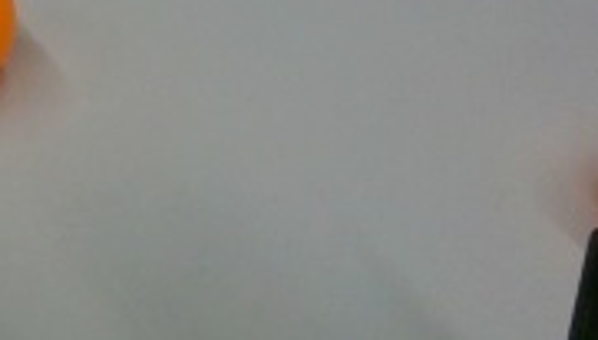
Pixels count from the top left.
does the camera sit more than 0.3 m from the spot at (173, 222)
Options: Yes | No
No

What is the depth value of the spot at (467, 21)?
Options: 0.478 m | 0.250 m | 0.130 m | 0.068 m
0.250 m

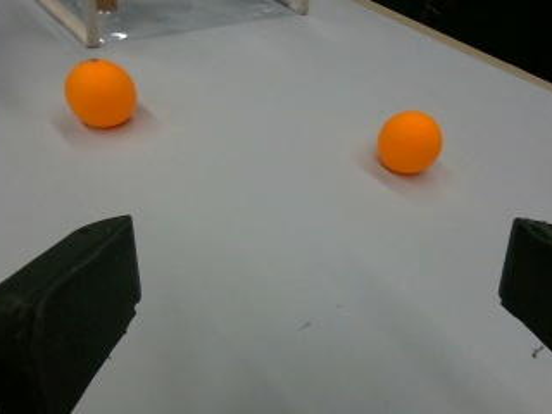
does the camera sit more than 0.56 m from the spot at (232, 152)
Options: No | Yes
No

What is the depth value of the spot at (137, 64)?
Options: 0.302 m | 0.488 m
0.302 m

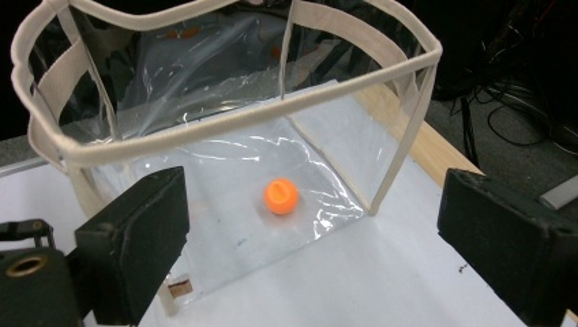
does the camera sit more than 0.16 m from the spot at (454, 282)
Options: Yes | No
Yes

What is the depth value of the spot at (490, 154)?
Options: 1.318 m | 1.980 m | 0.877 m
1.318 m

